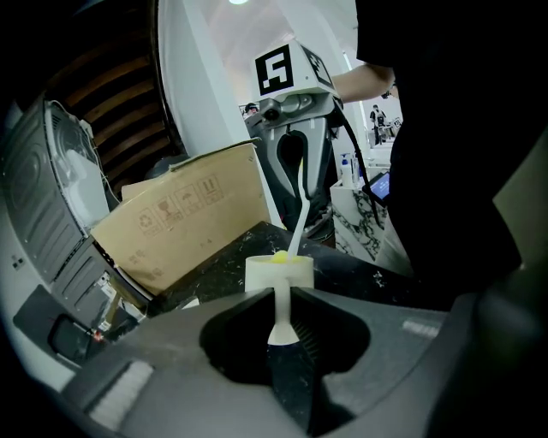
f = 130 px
[INFO] pixel column 351, row 269 distance to camera: 202 mm
[INFO] Euclidean distance pixel column 229, row 127 to pixel column 161, row 183: 426 mm
[INFO] pixel column 259, row 177 z-depth: 400 mm
[INFO] farther from lens, pixel column 309, row 220 or pixel column 229, row 127: Pixel column 309, row 220
[INFO] sensor-to-pixel column 161, row 183 distance: 230 mm
[INFO] further back: pixel column 265, row 103 or pixel column 293, row 165: Pixel column 293, row 165
[INFO] Distance (pixel column 293, row 165, pixel column 265, row 103): 92 mm
[INFO] distance from pixel column 259, row 177 to pixel column 309, row 220: 781 mm
